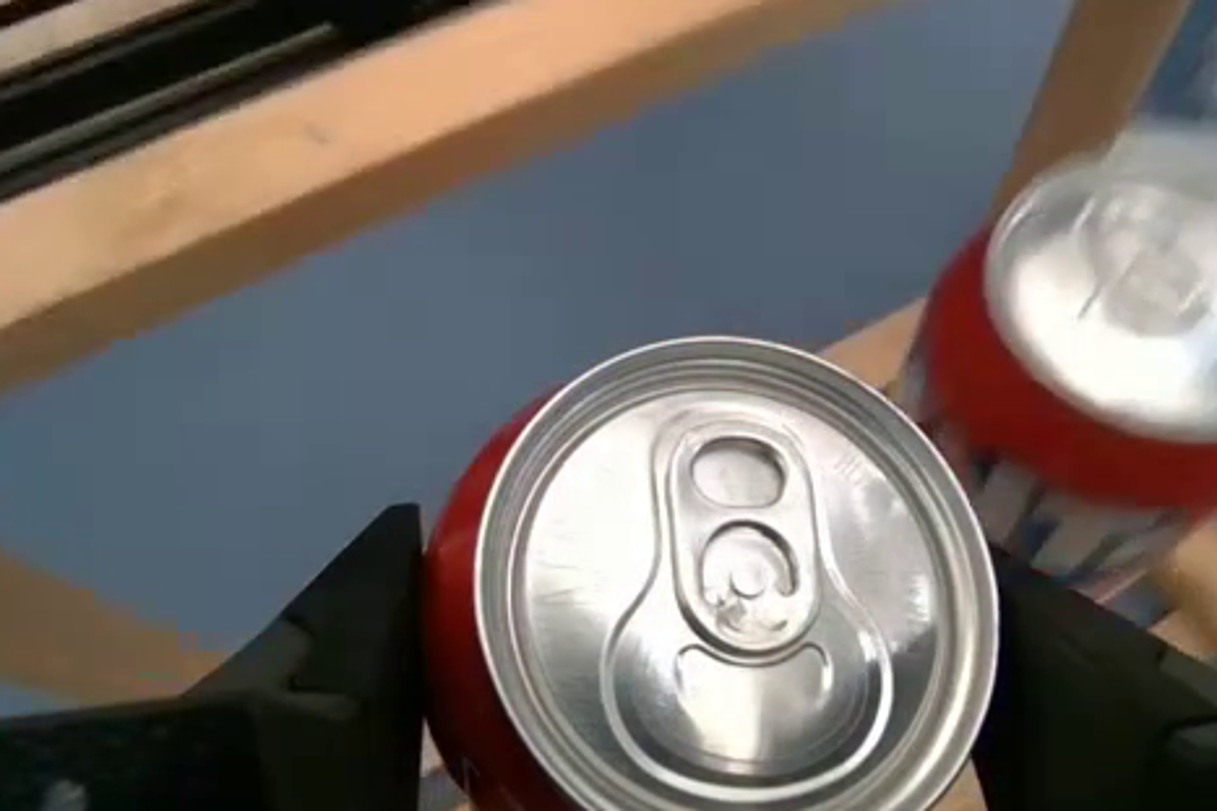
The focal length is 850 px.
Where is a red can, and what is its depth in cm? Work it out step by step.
Position in the image: (707, 522)
Opposite edges: (426, 620), (994, 620)
Size in pixels = 994 − 426 = 568 px
True size ≈ 5.8 cm
Distance from the camera = focal length × true size ÷ size in pixels = 850 × 5.8 ÷ 568 = 8.7 cm
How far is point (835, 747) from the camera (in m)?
0.078
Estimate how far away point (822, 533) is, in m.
0.087
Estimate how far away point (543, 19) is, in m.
0.114
